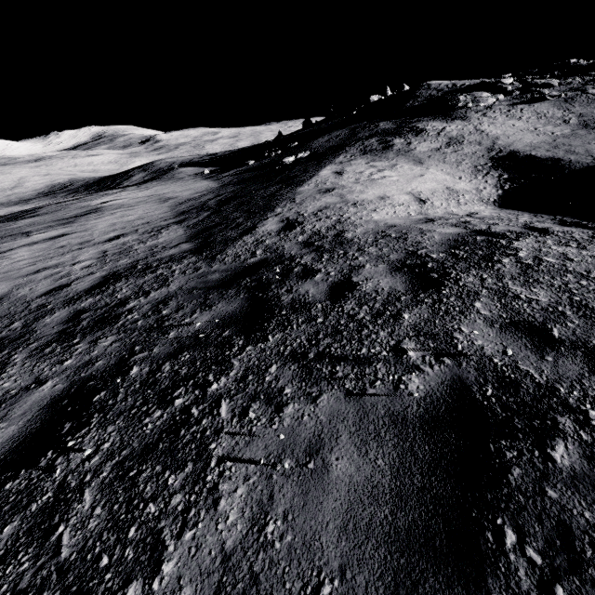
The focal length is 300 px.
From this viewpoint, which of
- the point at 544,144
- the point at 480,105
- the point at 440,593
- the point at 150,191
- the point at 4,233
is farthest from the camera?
the point at 480,105

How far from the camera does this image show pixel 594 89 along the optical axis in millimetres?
19125

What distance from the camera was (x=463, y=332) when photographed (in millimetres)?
2676

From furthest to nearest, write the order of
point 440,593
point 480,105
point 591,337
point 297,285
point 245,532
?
point 480,105 > point 297,285 > point 591,337 > point 245,532 > point 440,593

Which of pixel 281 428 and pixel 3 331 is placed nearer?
pixel 281 428

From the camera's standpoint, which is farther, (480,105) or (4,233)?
(480,105)

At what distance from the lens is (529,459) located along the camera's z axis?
63.5 inches

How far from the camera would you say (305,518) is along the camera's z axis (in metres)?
1.55

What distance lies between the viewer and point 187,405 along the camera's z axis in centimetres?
246

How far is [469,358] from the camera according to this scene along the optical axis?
2.37 m

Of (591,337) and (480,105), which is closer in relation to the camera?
(591,337)

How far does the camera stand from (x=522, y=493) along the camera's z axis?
1.48 meters

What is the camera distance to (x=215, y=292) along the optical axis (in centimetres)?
455

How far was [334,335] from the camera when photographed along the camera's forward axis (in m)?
2.98

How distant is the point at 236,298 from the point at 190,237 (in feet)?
16.1

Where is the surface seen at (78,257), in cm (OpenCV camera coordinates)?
(-576, -104, 783)

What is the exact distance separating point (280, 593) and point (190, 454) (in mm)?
1007

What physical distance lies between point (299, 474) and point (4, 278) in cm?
881

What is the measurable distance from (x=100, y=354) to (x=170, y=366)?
44.5 inches

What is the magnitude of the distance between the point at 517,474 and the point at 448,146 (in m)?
17.4

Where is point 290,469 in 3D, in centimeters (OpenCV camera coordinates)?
(-4, 104, 180)

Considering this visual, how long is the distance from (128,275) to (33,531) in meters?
5.05

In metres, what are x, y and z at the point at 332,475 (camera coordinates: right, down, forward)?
(0.20, 1.03, 1.72)
